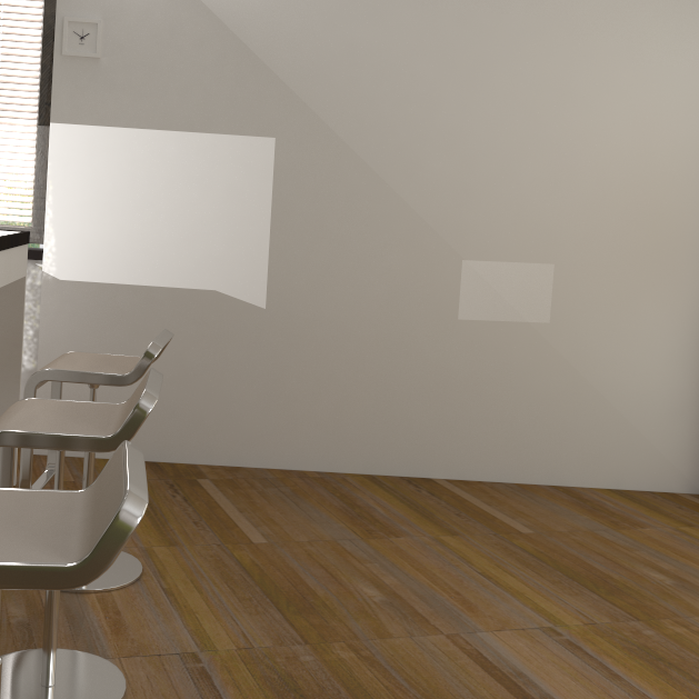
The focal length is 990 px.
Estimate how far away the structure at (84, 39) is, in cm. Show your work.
Endpoints: (61, 37), (101, 37)
True span ~ 19.1 cm
Span in the image = 101 - 61 = 40 px
Distance = focal length * true span / span in the image = 990 * 19.1 / 40 = 472.7 cm
